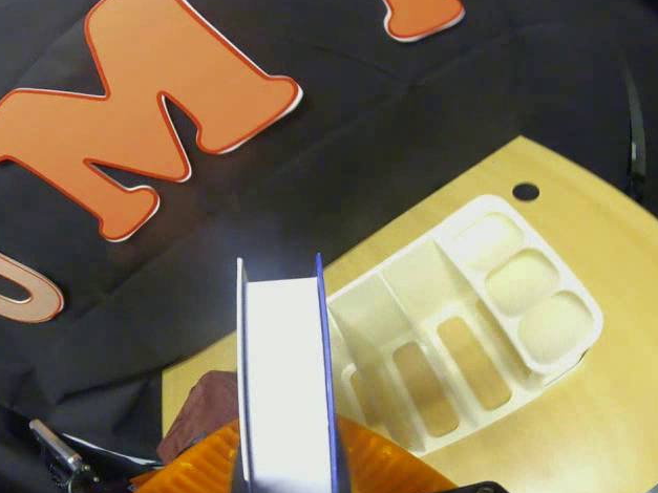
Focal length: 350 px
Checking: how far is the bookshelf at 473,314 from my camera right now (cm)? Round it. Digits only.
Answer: 45
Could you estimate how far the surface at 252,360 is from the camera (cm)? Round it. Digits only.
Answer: 12
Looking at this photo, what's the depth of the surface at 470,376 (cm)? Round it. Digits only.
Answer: 42
